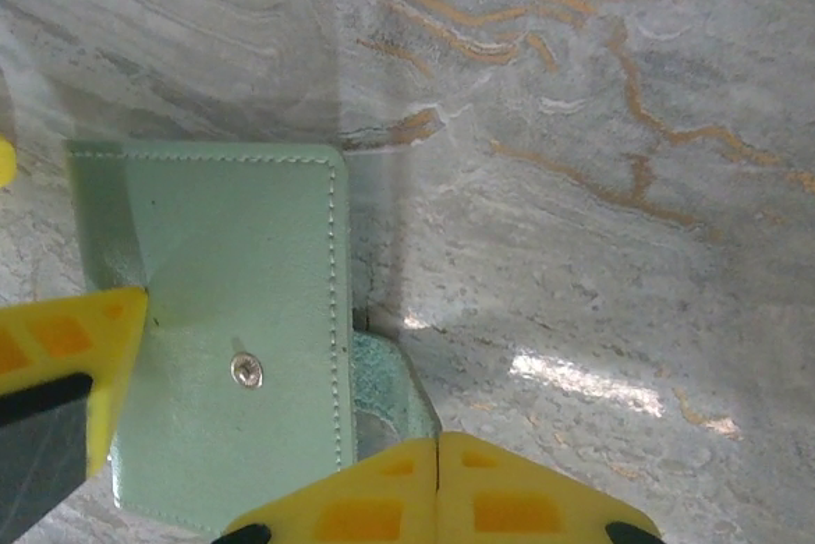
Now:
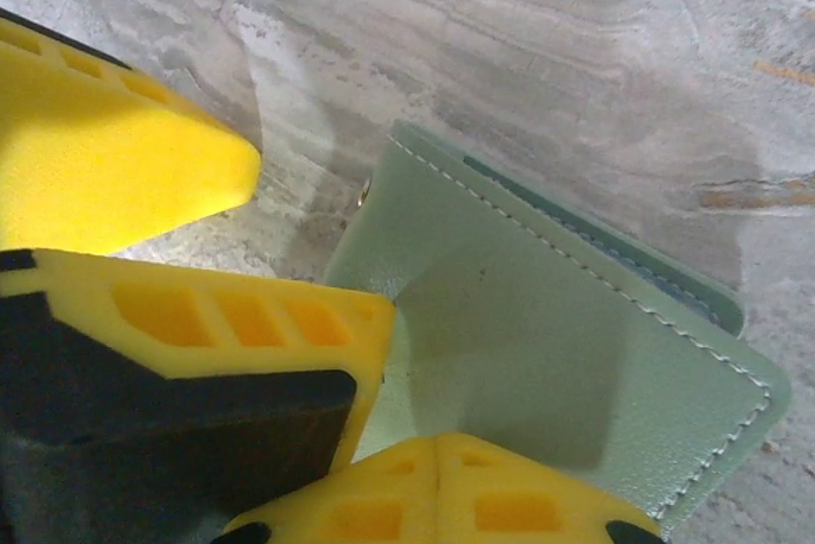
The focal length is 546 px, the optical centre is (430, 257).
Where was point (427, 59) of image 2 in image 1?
[136, 44]
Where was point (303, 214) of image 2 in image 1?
[71, 183]
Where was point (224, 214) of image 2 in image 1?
[5, 189]
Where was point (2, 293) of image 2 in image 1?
out of view
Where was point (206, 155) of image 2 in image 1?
out of view
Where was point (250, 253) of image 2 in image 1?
[36, 221]
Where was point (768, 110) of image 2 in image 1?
[371, 75]
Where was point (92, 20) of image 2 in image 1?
out of view
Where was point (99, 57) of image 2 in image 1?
out of view
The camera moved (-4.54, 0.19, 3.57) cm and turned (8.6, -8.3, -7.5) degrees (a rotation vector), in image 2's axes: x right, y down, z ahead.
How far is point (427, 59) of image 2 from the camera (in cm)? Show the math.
In image 1: (136, 44)
Lens distortion: small
Corrected for the turn = (136, 44) rotated by (-8.6, 8.3, 7.5) degrees = (264, 116)
Shift in x = 264 - 427 = -163 px
Pixels from centre = 264 - 430 = -166 px
Depth = (focal length · move right - pixels from centre · move ahead) / shift = (546 · (-4.54) - (-166) · 3.57) / (-163) = (-2478.84 - (-592.62)) / (-163) = -1886.22 / (-163) = 11.6 cm
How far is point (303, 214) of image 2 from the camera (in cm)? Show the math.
In image 1: (71, 183)
Lens distortion: small
Corrected for the turn = (71, 183) rotated by (-8.6, 8.3, 7.5) degrees = (185, 231)
Shift in x = 185 - 303 = -118 px
Pixels from centre = 185 - 430 = -245 px
Depth = (focal length · move right - pixels from centre · move ahead) / shift = (546 · (-4.54) - (-245) · 3.57) / (-118) = (-2478.84 - (-874.65)) / (-118) = -1604.19 / (-118) = 13.6 cm
